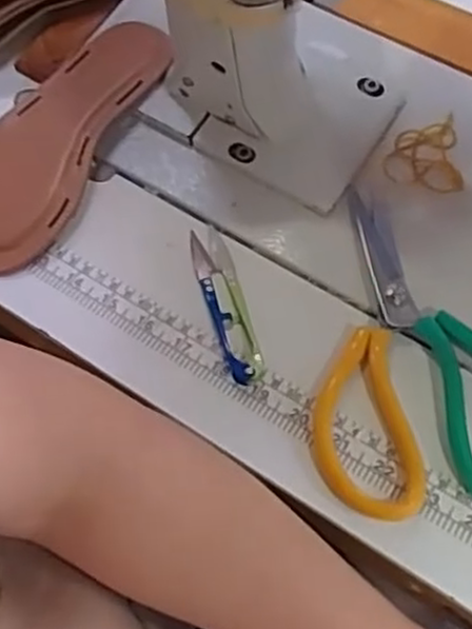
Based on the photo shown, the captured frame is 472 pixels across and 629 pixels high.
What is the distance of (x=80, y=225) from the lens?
1.545 feet

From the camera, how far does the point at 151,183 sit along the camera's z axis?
1.593 feet

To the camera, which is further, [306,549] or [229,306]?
[229,306]

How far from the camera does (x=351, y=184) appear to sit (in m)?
0.471

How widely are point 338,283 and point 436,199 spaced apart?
0.265 ft

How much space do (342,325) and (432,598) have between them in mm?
148

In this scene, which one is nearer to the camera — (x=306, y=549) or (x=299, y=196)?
(x=306, y=549)

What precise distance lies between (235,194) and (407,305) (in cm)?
12.5

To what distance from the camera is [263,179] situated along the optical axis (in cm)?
47.6

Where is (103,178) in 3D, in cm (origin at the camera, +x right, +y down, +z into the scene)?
(-8.4, -8.7, 49.1)

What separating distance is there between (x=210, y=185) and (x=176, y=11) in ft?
0.369

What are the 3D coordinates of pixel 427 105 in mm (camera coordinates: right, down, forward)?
(123, -134, 492)

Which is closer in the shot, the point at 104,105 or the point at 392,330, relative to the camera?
the point at 392,330

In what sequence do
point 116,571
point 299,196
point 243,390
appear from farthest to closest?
point 299,196 > point 243,390 > point 116,571

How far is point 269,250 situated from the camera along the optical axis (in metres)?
0.464

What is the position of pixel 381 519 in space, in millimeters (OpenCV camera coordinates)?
(72, 101, 393)

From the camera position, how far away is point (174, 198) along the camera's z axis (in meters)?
0.482

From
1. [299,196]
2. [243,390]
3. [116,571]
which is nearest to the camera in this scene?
[116,571]

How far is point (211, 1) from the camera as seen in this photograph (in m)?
0.382

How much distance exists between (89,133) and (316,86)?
0.147 meters

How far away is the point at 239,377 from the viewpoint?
427 millimetres

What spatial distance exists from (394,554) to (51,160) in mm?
296

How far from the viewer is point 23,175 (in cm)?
46.7
